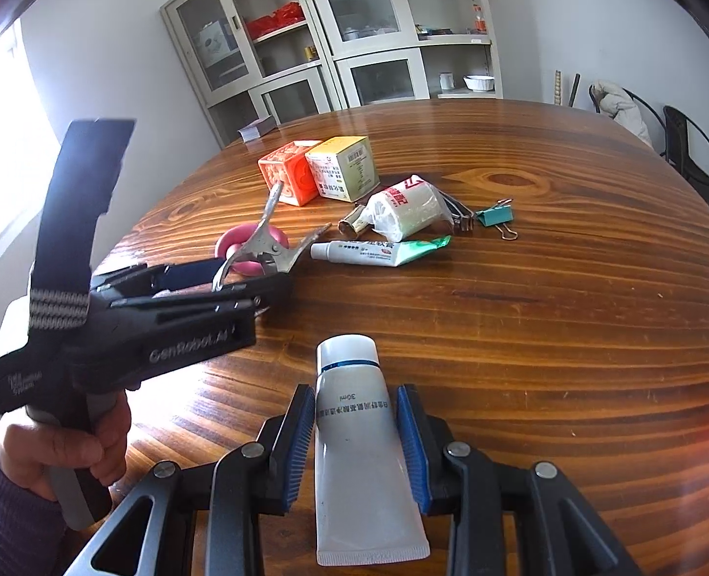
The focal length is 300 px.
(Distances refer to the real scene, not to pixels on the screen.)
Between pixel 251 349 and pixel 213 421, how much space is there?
51mm

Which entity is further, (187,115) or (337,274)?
(187,115)

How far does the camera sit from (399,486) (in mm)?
81

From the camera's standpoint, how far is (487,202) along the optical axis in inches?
8.95

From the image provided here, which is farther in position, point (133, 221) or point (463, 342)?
point (133, 221)

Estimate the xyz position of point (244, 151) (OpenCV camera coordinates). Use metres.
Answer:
(-0.239, -0.305, 0.582)

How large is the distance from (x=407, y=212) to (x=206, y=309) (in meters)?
0.135

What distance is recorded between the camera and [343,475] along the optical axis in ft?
0.278

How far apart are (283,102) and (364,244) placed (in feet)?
5.555

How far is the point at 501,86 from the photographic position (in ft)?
3.648

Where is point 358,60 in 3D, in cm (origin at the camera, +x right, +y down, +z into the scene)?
(2.1, -113.4, 117.7)

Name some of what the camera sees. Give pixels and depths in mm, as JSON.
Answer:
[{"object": "white tube", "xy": [360, 451], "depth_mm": 91}]

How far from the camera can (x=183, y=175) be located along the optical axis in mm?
1413

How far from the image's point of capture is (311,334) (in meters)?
0.173

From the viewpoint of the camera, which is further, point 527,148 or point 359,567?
point 527,148

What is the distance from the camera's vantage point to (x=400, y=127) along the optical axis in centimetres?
42.6

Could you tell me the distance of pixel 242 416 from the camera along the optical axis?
14.4 cm

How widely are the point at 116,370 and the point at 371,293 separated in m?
0.144
